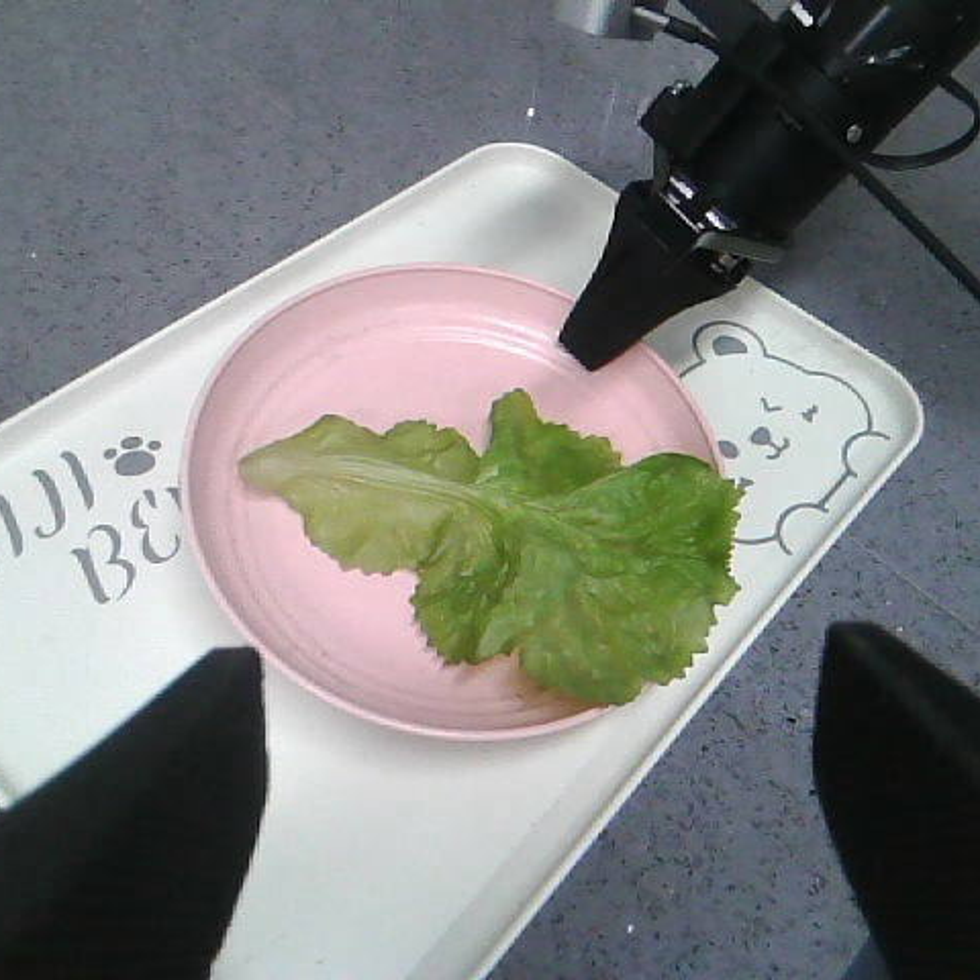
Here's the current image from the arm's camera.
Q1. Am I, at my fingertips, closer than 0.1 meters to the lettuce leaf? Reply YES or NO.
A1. NO.

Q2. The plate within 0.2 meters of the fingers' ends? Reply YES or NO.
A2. NO.

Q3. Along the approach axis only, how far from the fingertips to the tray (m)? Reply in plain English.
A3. 0.217 meters forward.

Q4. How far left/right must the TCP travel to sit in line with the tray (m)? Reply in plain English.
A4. 0.166 meters left, approximately.

